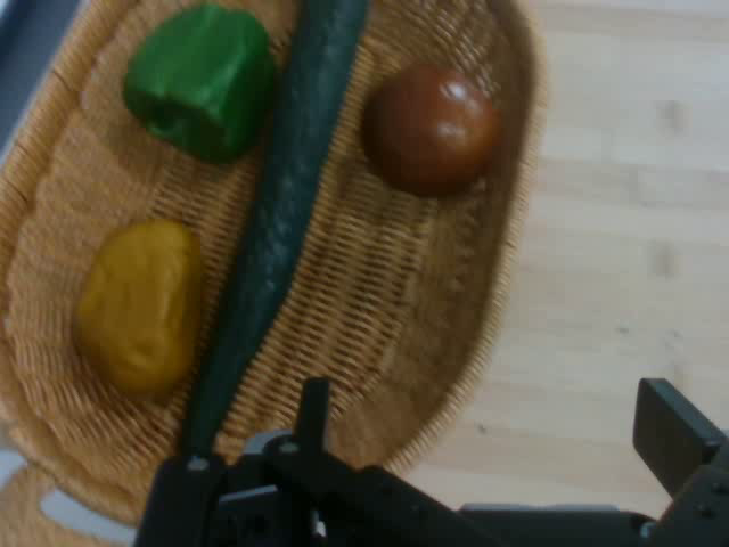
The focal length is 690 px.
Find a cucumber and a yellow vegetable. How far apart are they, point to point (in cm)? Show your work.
Cucumber: pixel (280, 206), depth ≈ 37.7 cm
Yellow vegetable: pixel (139, 305), depth ≈ 36.0 cm
Offset in the image plane ≈ 8.9 cm
Depth offset = 37.7 − 36.0 = 1.7 cm
Straight-line distance = √(offset in the image plane² + depth offset²) = √(8.9² + 1.7²) = 9.1 cm
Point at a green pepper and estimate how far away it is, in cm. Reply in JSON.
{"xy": [199, 79], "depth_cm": 38.9}
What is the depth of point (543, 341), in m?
0.377
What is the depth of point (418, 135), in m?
0.366
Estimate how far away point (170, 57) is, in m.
0.397
